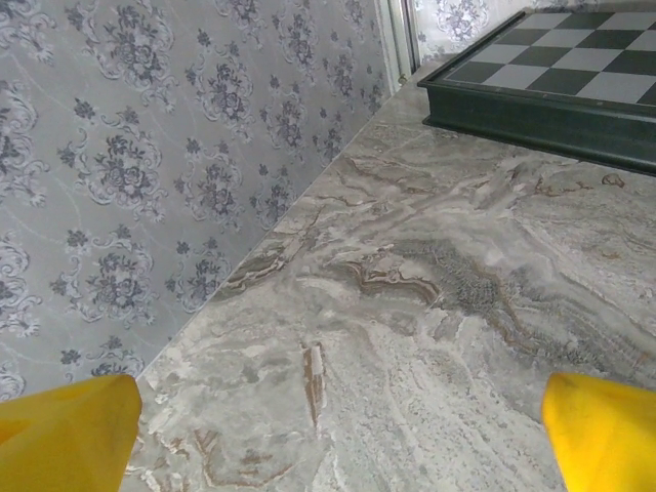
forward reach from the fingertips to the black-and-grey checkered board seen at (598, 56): 29.8 cm.
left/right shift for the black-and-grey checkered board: Right: 21.5 cm.
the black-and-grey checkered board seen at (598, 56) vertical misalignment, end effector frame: Up: 7.2 cm.
